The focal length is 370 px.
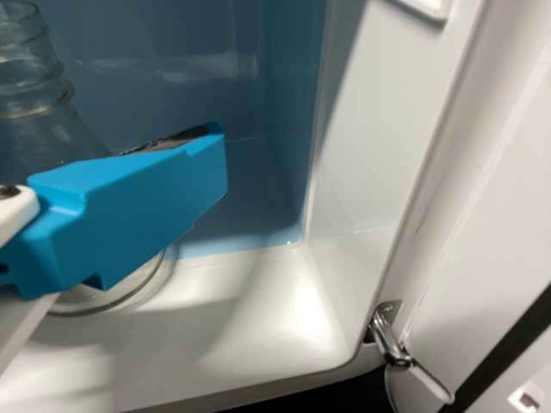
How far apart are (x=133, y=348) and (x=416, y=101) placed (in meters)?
0.175

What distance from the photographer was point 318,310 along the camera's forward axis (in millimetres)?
209

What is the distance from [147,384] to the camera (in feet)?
0.595

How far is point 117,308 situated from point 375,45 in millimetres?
184

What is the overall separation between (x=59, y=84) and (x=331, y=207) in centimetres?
12.8

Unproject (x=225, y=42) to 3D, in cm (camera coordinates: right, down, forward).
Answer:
(-3.3, -12.0, 27.5)

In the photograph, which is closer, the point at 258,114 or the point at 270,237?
the point at 270,237

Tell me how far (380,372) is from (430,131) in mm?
163

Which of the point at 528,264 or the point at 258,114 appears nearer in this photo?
the point at 528,264

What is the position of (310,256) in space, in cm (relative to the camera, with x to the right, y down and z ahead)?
(2.3, 3.0, 22.9)

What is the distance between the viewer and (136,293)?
0.712 ft

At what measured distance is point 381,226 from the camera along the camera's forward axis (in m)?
0.136

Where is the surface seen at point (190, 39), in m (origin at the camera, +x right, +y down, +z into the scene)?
(-0.058, -0.119, 0.268)

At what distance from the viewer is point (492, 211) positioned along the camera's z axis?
0.343 ft

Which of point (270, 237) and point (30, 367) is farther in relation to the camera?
point (270, 237)

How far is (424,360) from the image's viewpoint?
0.500 ft

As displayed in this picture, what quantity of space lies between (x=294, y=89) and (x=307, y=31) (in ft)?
0.124

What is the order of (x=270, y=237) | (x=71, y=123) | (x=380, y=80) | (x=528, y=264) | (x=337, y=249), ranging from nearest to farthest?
(x=528, y=264), (x=380, y=80), (x=71, y=123), (x=337, y=249), (x=270, y=237)

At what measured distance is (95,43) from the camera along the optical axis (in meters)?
0.256

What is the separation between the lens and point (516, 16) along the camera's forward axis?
82 millimetres

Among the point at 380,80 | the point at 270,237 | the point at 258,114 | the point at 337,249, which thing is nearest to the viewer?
the point at 380,80

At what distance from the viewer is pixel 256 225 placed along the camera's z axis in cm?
25.6

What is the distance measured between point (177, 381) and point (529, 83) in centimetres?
18.1
